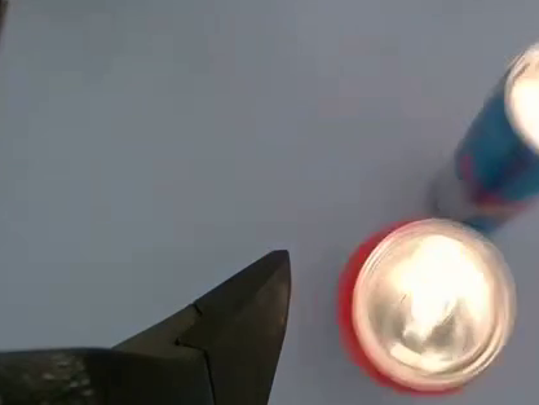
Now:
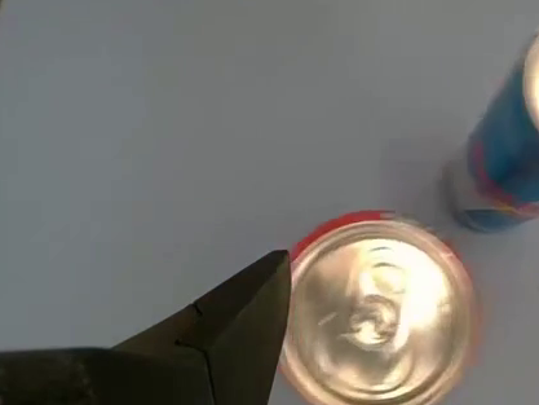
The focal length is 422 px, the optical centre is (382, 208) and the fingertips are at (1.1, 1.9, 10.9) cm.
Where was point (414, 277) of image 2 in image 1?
[458, 265]
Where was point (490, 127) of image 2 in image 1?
[476, 140]
